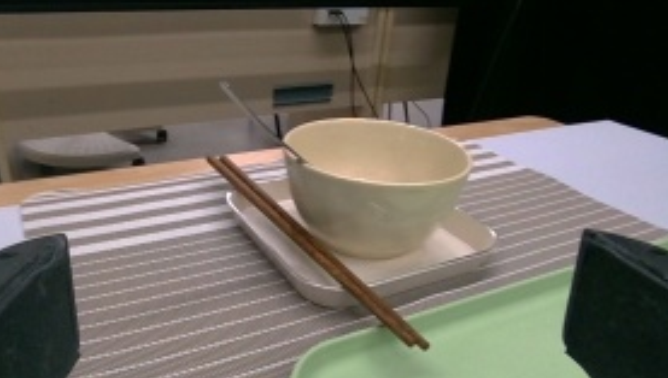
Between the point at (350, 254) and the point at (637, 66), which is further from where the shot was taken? the point at (637, 66)
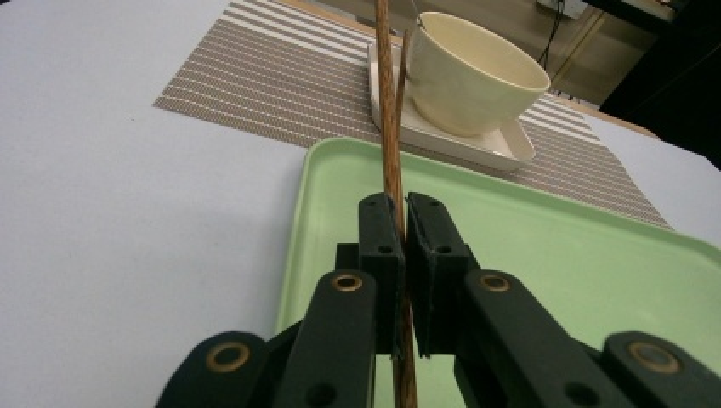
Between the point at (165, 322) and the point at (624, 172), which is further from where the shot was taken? the point at (624, 172)
